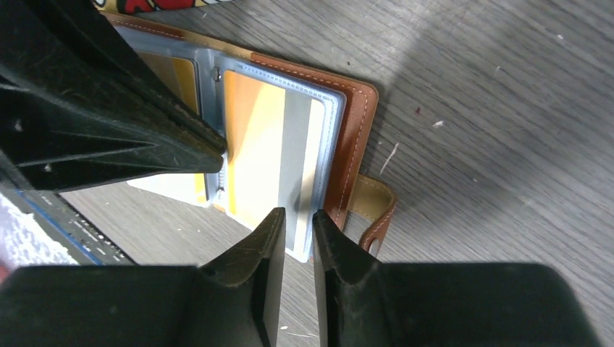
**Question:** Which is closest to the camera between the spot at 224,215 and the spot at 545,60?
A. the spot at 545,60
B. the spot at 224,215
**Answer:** A.

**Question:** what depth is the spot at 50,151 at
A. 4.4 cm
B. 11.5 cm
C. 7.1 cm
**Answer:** B.

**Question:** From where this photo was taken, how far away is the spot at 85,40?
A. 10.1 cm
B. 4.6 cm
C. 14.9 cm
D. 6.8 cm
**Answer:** A.

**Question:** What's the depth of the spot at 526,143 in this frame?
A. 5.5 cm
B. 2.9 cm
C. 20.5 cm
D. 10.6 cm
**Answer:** D.

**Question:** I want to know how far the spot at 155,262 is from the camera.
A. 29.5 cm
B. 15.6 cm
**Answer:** A.

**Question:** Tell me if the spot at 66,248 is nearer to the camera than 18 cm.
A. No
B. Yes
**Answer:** A.

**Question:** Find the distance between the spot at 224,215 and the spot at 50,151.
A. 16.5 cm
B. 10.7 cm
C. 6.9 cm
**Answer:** B.

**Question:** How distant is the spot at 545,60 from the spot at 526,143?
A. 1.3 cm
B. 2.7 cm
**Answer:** B.

